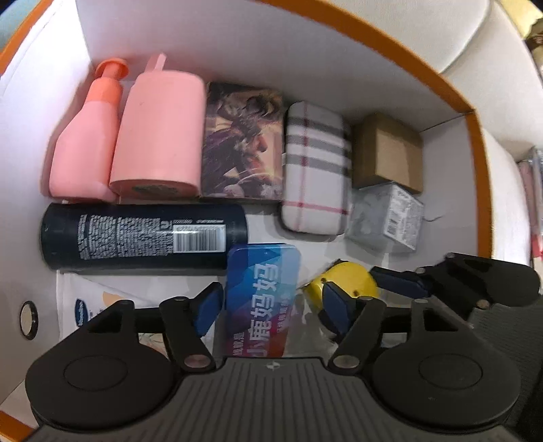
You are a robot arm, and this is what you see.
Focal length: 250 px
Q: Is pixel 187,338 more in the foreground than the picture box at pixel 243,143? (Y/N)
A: Y
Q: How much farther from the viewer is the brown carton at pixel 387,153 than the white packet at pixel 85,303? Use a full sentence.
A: Along the depth axis, the brown carton at pixel 387,153 lies beyond the white packet at pixel 85,303 by 5.8 cm.
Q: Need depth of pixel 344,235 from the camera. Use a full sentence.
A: The distance between the lens and pixel 344,235 is 22.7 cm.
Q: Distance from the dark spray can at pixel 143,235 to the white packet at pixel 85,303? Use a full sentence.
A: The distance separating the white packet at pixel 85,303 and the dark spray can at pixel 143,235 is roughly 7.5 cm.
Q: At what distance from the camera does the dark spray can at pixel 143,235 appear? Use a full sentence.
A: The dark spray can at pixel 143,235 sits 13.8 cm from the camera.
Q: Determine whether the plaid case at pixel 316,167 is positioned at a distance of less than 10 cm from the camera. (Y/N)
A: N
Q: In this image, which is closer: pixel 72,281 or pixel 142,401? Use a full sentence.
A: From the camera's viewpoint, the closer of pixel 72,281 and pixel 142,401 is pixel 142,401.
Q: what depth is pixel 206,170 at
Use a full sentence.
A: From the viewpoint of this photo, pixel 206,170 is 15.9 cm away.
